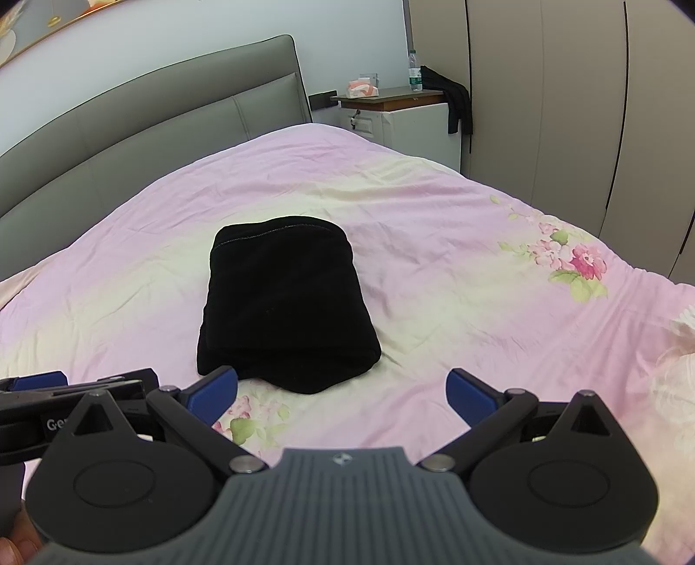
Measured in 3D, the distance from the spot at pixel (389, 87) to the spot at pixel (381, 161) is one thousand two hundred forty-six millimetres.
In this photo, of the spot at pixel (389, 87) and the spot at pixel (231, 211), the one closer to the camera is the spot at pixel (231, 211).
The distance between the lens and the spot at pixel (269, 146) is nine hundred eighty-four millimetres.
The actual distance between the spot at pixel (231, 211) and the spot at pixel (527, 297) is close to seven hundred thirty-one millimetres.
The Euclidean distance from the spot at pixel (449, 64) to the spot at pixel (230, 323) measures one thousand nine hundred fifty-three millimetres.
